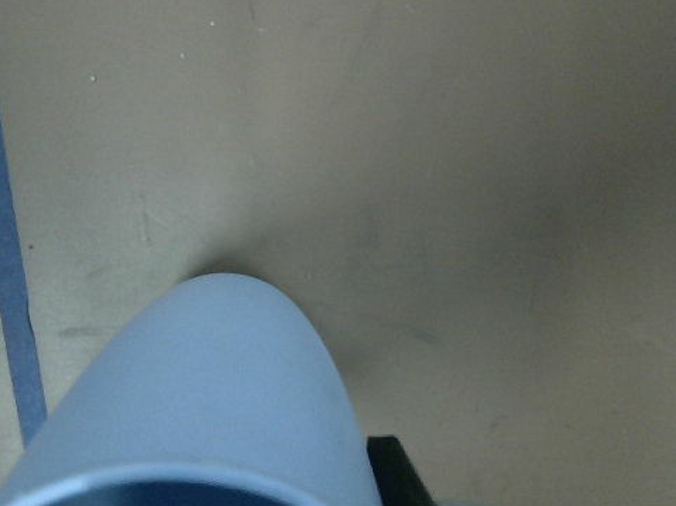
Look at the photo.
Can you tell how far point (556,224) is from the camera?
~0.193 m

Can you tell how far point (31,501) is from the camera?
~0.116 m

Can you tell how far point (233,415) is from the camera?
~0.128 m

Can you tell how far point (203,40) is from the camera?
~0.181 m

Can you tell how far point (305,64) is from the camera?
~0.183 m

Can you tell how far point (565,238) is from the camera?
~0.195 m

